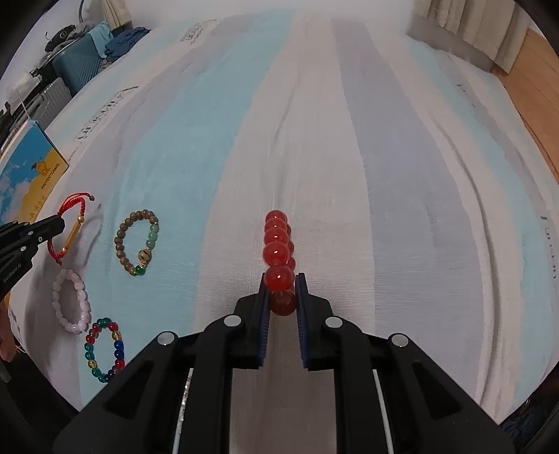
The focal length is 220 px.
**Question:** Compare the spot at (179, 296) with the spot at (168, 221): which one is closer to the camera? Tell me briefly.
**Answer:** Should be the spot at (179, 296).

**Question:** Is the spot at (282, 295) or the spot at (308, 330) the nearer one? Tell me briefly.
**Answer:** Closer: the spot at (308, 330)

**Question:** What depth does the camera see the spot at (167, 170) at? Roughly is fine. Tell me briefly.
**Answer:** Roughly 0.21m.

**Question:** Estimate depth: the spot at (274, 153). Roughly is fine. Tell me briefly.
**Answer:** 0.22m or so.

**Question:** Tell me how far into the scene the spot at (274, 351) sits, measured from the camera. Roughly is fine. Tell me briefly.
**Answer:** Maybe 0.14m.

